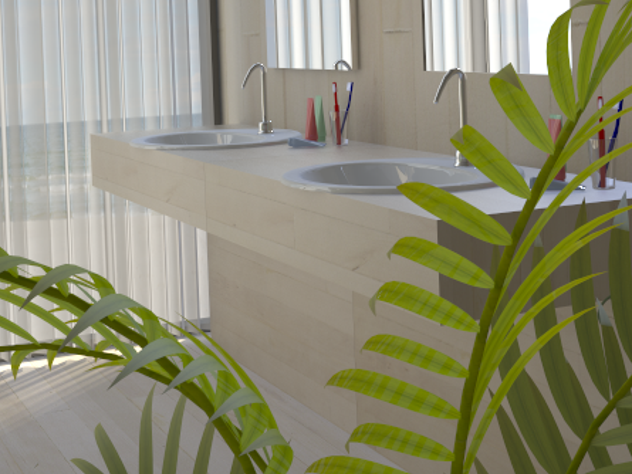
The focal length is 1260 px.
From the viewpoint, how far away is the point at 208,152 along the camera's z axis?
3431mm

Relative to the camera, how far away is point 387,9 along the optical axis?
333 centimetres

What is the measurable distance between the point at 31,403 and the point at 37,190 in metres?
0.76

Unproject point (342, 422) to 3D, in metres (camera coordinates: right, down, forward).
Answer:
(0.08, 0.50, 3.54)

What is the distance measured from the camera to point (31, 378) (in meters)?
4.23

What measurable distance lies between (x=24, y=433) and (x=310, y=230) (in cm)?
145

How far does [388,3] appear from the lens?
3.32 metres

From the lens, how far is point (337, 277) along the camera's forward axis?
2.48 meters

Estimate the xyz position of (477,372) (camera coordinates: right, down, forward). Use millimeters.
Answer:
(91, 75, 719)

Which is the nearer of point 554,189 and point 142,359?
point 142,359

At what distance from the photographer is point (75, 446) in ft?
11.6

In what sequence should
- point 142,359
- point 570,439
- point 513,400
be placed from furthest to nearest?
point 570,439
point 513,400
point 142,359

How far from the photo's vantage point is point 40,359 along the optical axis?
447cm

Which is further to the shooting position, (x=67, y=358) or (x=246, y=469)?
(x=67, y=358)

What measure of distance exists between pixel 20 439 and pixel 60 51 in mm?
1337

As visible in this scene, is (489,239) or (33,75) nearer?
(489,239)

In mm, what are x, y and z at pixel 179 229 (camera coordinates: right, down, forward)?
(-484, -32, 4548)

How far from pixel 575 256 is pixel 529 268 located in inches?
50.0

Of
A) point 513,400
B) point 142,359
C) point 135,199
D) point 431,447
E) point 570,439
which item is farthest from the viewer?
point 135,199

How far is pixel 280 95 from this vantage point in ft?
13.4

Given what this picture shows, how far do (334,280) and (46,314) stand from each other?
1661 millimetres

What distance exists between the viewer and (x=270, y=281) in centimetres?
395

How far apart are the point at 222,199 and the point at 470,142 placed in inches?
98.8
